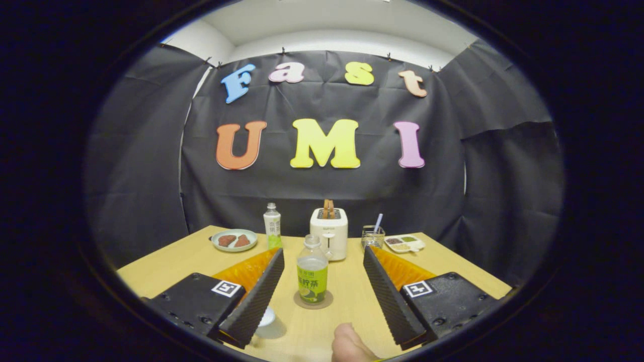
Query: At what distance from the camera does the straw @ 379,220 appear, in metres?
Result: 0.614 m from the camera.
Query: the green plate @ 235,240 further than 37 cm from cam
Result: Yes
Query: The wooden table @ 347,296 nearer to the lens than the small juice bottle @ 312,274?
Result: No
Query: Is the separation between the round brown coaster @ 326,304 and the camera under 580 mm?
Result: Yes
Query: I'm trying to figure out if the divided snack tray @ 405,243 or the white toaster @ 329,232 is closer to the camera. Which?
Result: The white toaster is closer to the camera.
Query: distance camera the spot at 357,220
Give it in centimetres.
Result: Roughly 76.7 cm.
